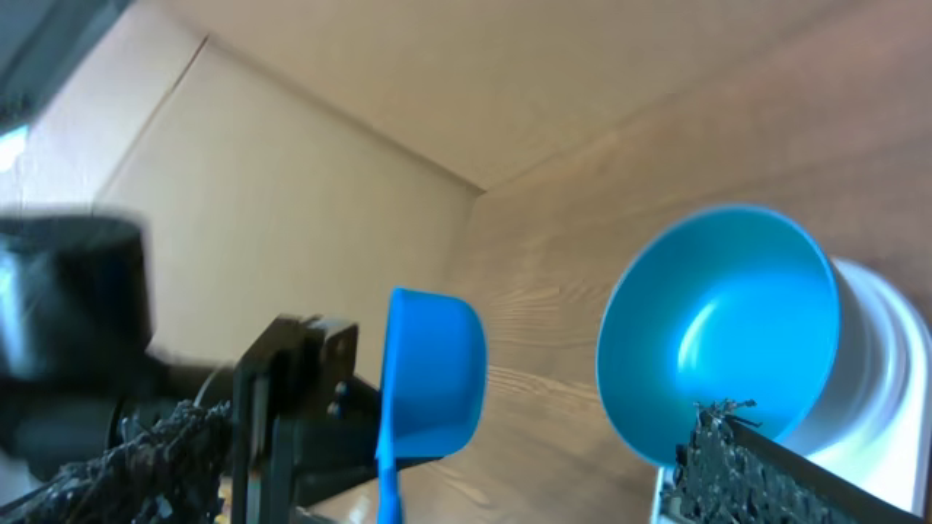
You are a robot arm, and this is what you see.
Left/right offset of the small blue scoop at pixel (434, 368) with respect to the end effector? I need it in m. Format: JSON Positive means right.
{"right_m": -0.014}
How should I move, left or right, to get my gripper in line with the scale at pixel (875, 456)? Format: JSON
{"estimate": "right"}
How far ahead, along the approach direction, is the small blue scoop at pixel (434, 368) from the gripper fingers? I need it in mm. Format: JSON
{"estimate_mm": 112}
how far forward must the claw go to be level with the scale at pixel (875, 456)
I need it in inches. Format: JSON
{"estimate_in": 4.4}
